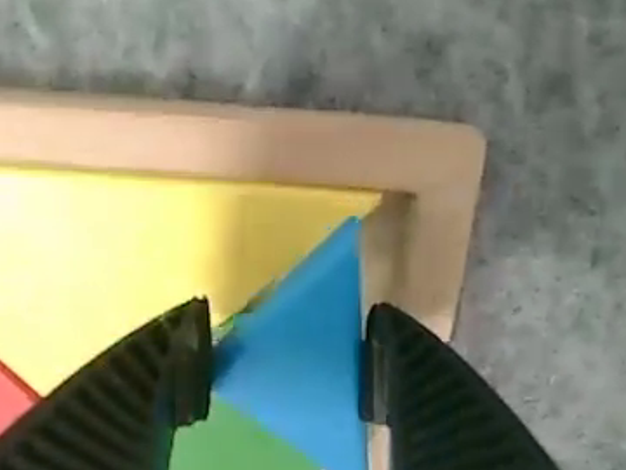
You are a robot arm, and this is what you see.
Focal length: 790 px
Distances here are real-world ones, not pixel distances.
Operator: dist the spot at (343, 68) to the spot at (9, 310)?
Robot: Around 70 millimetres
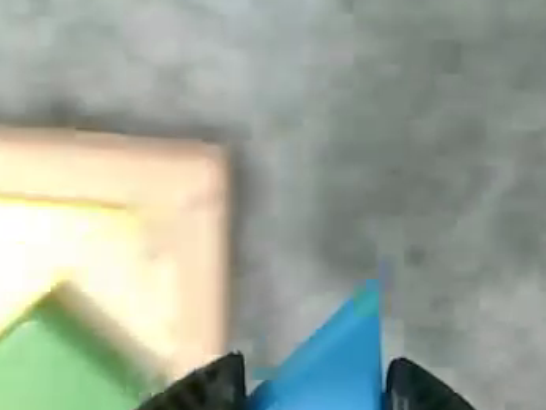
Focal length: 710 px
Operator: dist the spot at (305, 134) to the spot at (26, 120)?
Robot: Around 50 millimetres
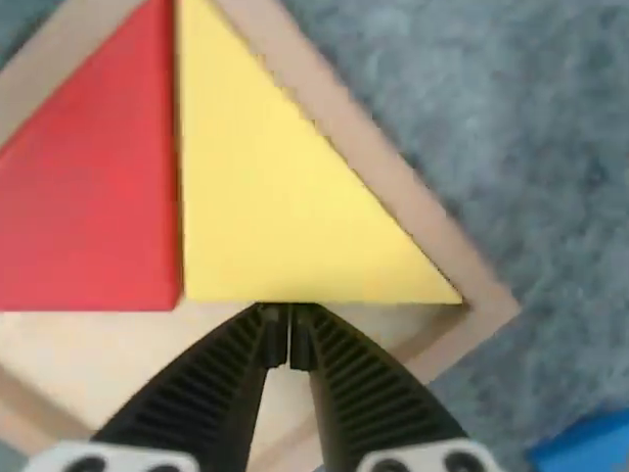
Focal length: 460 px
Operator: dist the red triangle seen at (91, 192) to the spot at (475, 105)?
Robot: Around 90 millimetres
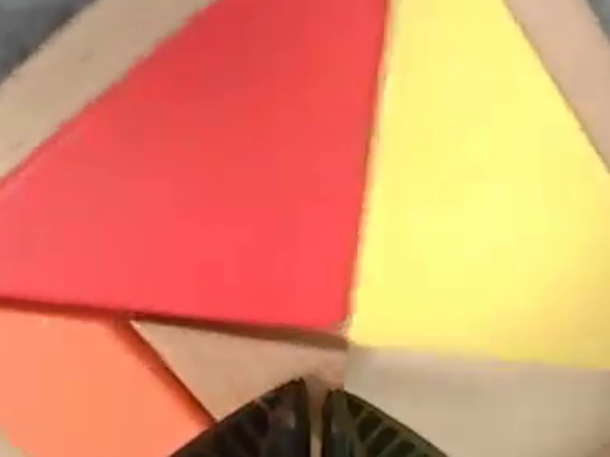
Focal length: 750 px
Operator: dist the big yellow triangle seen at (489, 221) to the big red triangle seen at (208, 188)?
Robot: Around 43 millimetres
